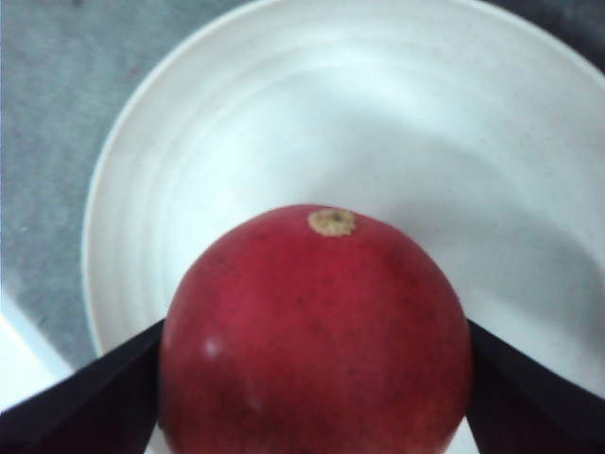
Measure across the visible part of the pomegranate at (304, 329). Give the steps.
Actual size ≈ 6.9 cm
Edges: (164, 329), (468, 329)
Apparent size = 468 - 164 = 304 px
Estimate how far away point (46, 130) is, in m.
0.206
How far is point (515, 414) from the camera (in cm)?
7.7
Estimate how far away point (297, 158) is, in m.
0.162
